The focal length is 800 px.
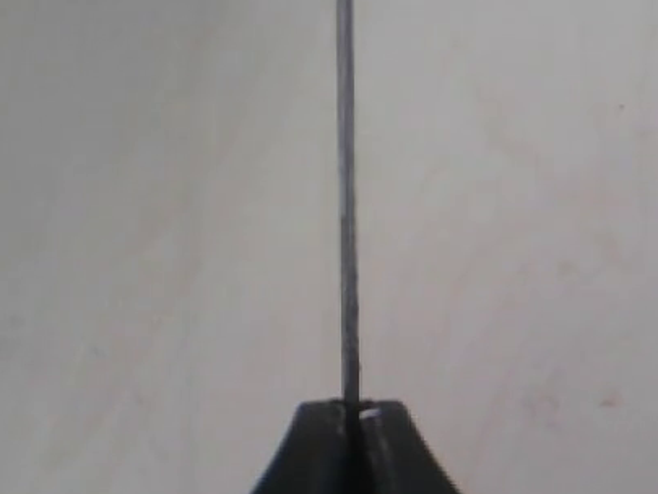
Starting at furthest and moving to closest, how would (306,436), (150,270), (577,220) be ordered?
1. (150,270)
2. (577,220)
3. (306,436)

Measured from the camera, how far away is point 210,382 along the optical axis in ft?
0.677

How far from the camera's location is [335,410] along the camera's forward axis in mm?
112

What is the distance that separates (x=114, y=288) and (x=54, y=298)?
0.062 feet

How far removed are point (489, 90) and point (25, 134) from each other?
12.0 cm

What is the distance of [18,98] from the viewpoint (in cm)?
21.0

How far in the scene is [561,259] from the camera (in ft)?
0.570

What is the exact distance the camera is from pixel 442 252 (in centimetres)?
18.2

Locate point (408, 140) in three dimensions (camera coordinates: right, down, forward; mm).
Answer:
(18, -24, 180)

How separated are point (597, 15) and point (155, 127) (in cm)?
10.5

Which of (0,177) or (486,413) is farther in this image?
(0,177)

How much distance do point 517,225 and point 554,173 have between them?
0.045ft

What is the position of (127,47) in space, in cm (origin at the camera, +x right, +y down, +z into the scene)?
(-4.9, -4.9, 19.7)

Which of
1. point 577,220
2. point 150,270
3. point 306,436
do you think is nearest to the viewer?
point 306,436

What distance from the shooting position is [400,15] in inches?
6.90

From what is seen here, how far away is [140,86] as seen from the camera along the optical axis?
0.650ft

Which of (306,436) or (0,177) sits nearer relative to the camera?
(306,436)

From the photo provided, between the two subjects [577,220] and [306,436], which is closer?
[306,436]

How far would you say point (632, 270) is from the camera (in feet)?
0.557

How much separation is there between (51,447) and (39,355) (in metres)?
0.027

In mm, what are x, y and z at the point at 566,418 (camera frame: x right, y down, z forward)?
(53, 39, 180)

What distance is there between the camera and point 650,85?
162 millimetres

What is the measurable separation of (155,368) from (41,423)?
0.136ft
